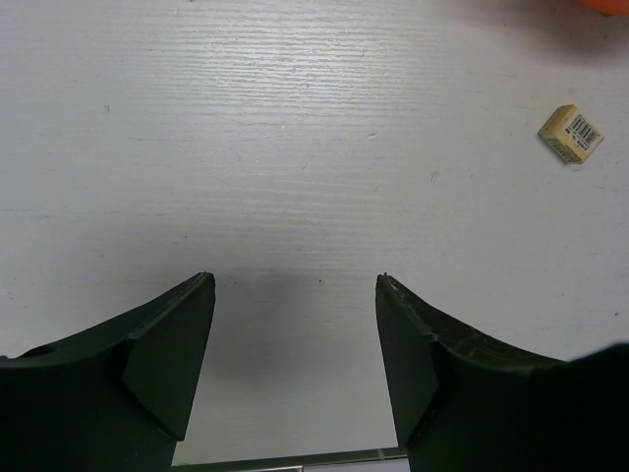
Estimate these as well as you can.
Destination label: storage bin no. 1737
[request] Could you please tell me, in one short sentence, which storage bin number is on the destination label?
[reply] The storage bin number is 1737.
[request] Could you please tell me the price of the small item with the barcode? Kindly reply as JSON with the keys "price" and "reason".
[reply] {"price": null, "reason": "The price can't be told from this photo."}
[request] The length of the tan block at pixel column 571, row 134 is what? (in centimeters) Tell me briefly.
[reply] It measures roughly 3.5 cm.
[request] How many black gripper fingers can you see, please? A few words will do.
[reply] Two black fingers.
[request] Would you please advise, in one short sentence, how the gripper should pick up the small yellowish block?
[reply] Please grip it gently by two opposite sides so that it isn't crushed.
